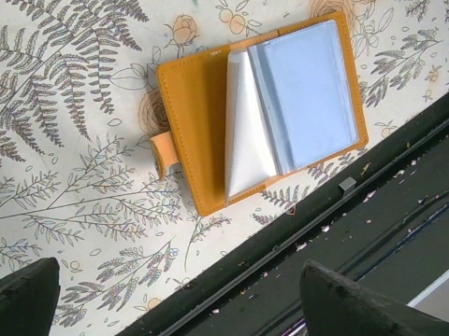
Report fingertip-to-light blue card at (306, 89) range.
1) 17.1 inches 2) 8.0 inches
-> 2
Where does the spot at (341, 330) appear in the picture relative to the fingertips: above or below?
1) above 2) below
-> 2
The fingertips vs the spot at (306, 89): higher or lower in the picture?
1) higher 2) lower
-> 2
